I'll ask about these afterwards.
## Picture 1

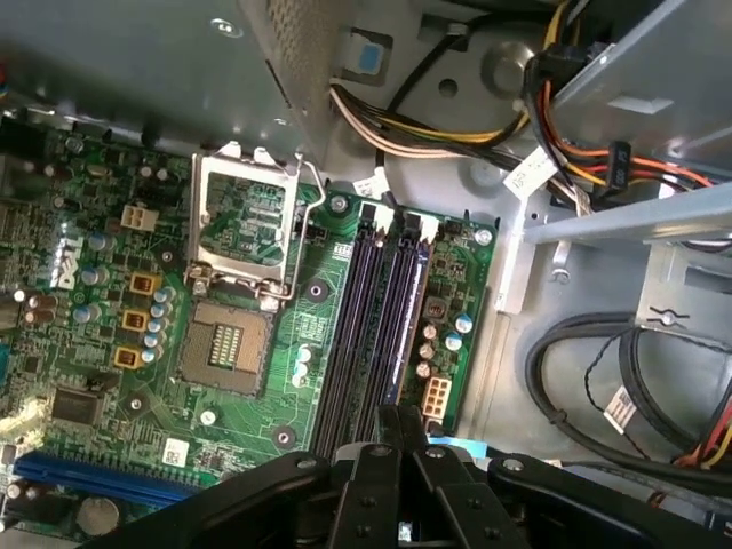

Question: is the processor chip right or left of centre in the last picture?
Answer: left

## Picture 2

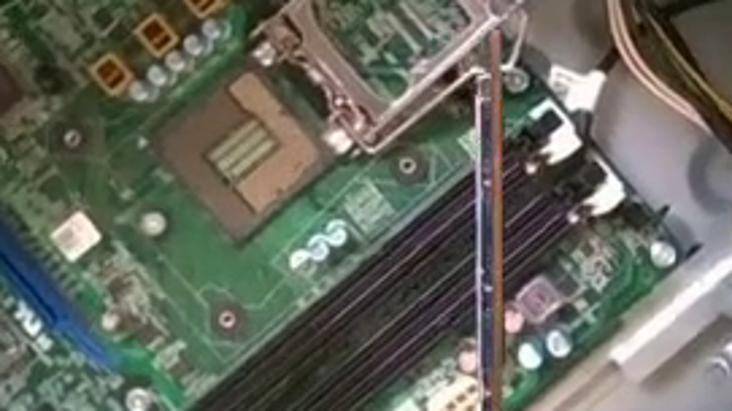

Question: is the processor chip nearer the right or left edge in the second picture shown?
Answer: left

